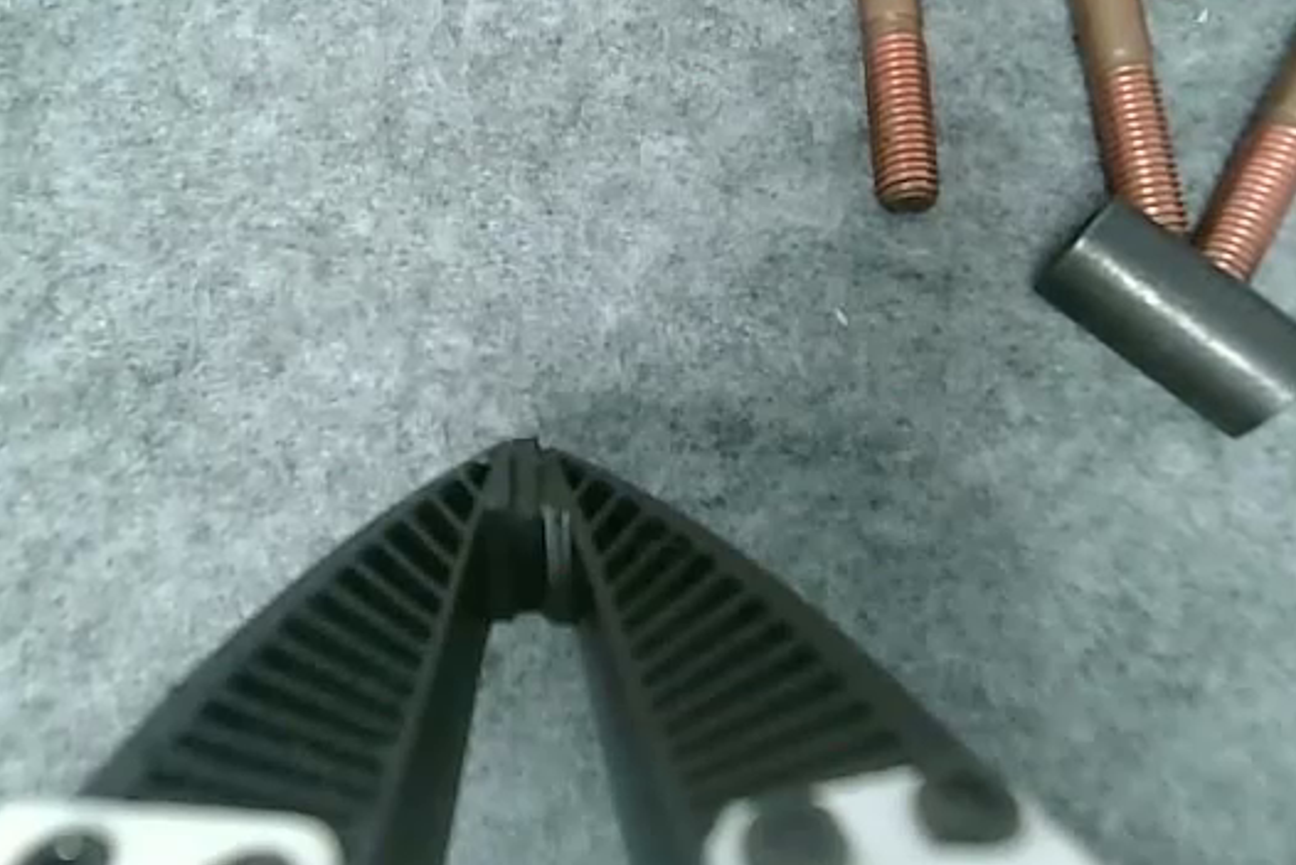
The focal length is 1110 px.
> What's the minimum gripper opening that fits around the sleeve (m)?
0.017 m
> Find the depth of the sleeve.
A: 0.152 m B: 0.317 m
A: 0.152 m
